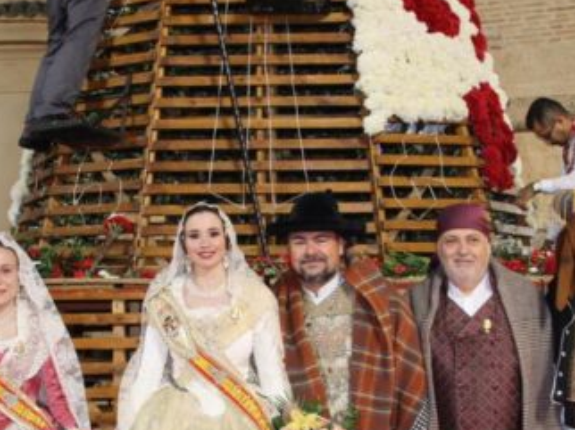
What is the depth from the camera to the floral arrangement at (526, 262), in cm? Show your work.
Edge pixels: (495, 257), (557, 243)
Real size across the line of sight: about 36.7 cm
Size in pixels = sqrt((557 - 495)^2 + (257 - 243)^2) = 64 px
Focal length: about 1340 px
Distance from the camera = focal length * real size / size in pixels = 1340 * 36.7 / 64 = 768.4 cm
